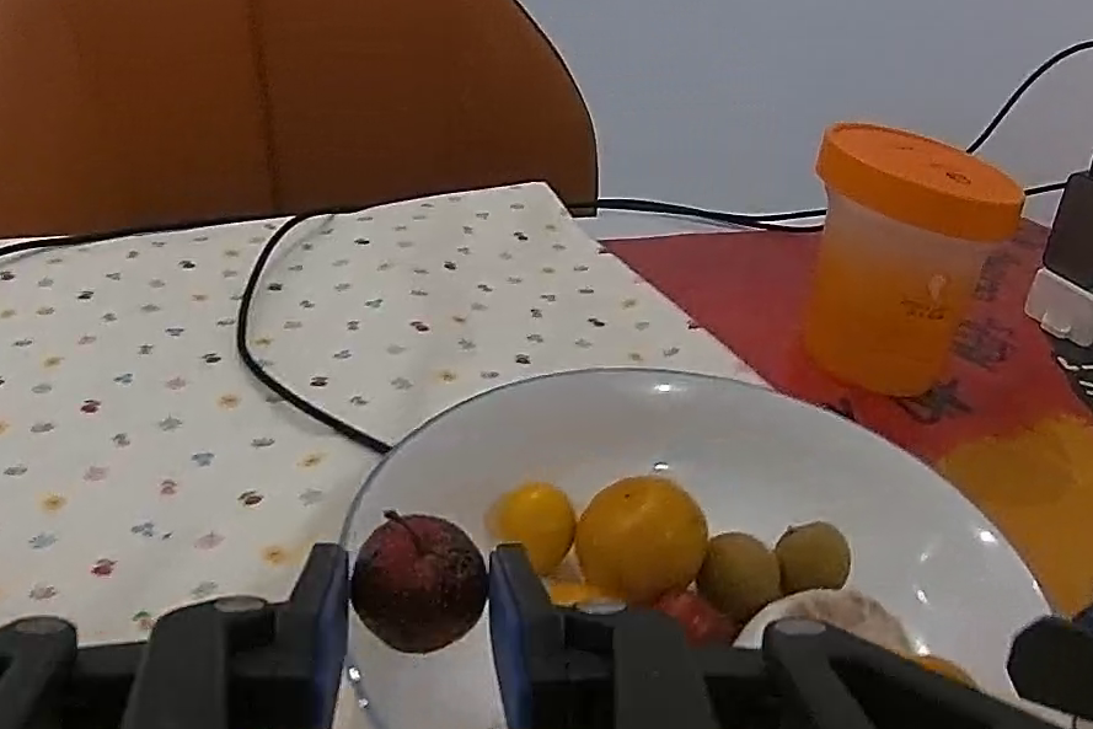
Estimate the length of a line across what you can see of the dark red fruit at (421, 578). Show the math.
Real span ≈ 2.2 cm
Endpoints: (378, 637), (459, 529)
Apparent span = sqrt((459 - 378)^2 + (637 - 529)^2) = 135 px
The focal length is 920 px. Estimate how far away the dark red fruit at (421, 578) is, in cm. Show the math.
Depth = focal length * real span / apparent span = 920 * 2.2 / 135 = 15.0 cm
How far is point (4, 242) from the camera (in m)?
0.42
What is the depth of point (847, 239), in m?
0.38
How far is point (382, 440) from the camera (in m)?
0.32
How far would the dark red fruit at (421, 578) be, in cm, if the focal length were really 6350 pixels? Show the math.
Depth = focal length * real span / apparent span = 6350 * 2.2 / 135 = 103.5 cm
